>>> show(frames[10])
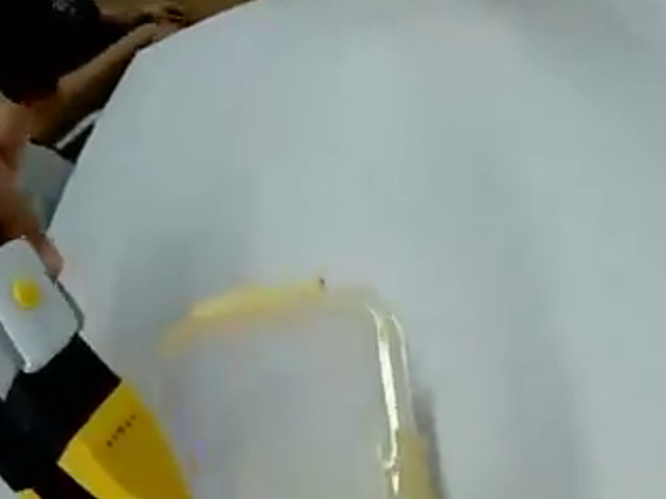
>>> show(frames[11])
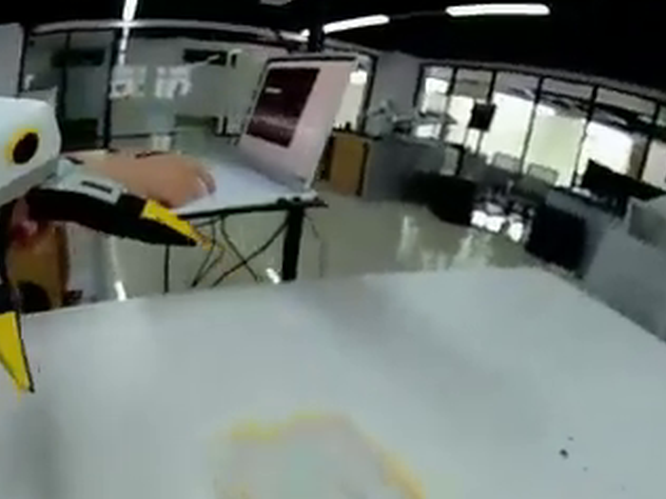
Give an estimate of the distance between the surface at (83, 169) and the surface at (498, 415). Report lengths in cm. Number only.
50.0
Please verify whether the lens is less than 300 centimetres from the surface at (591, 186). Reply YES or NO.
NO
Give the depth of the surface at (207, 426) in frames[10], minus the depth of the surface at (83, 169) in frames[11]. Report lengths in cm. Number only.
-8.5
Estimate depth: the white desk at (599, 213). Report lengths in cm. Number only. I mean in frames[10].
23.4
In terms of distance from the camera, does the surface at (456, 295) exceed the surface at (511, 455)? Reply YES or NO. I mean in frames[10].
YES
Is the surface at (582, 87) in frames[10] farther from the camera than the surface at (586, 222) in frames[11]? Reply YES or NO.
NO
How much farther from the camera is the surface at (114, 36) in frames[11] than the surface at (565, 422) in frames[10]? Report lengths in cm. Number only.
481.9
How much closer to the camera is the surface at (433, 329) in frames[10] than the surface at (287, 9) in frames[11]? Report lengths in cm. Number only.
517.4
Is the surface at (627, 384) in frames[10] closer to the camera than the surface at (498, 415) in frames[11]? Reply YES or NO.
YES
